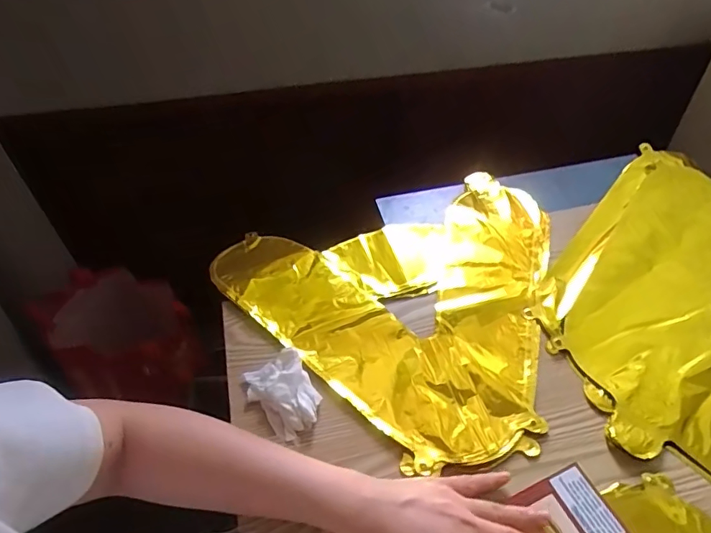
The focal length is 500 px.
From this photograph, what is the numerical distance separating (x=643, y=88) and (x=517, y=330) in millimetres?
946

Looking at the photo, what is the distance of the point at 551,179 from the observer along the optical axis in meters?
0.765

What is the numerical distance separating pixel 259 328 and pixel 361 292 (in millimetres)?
118

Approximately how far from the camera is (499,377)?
19.03 inches

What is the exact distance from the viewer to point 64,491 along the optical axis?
32.0cm

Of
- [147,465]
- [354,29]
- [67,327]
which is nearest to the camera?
[147,465]

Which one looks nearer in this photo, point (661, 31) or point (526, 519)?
point (526, 519)

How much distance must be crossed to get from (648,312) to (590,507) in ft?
0.751

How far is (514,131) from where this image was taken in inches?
47.35

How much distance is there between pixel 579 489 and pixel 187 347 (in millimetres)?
883

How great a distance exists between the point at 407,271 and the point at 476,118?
0.681 metres

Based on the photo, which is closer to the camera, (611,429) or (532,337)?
(611,429)

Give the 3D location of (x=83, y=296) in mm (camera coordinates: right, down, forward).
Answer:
(-652, 72, 1209)

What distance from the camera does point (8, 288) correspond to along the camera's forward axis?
122.6 centimetres

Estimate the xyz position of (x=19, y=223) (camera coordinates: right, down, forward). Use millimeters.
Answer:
(-756, -98, 1133)

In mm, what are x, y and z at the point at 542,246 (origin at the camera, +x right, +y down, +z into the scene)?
(223, -24, 601)

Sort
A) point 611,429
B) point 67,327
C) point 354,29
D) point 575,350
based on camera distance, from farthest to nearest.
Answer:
point 67,327, point 354,29, point 575,350, point 611,429

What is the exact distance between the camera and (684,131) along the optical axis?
1033 millimetres

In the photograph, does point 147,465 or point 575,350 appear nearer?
point 147,465

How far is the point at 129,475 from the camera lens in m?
0.371

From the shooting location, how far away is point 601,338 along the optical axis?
51.6cm

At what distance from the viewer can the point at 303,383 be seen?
478 millimetres

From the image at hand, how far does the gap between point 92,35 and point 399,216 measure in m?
0.517
